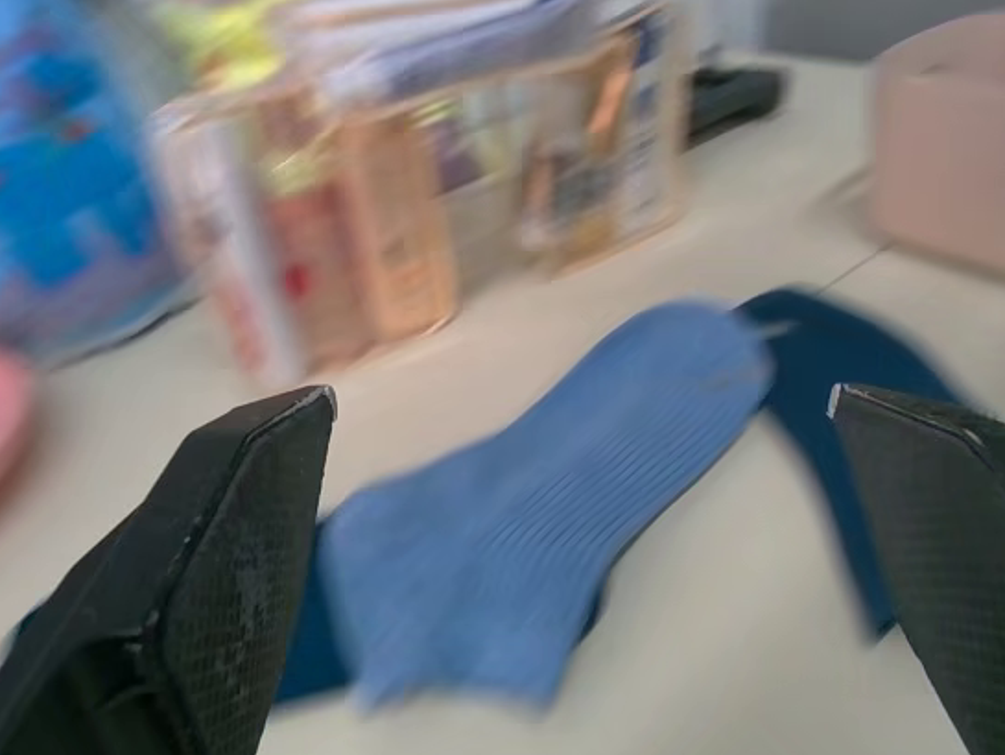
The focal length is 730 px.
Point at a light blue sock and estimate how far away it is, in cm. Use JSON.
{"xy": [467, 565], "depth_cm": 24.4}
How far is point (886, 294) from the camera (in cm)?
36.9
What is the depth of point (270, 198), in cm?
33.2
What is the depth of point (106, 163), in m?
0.41
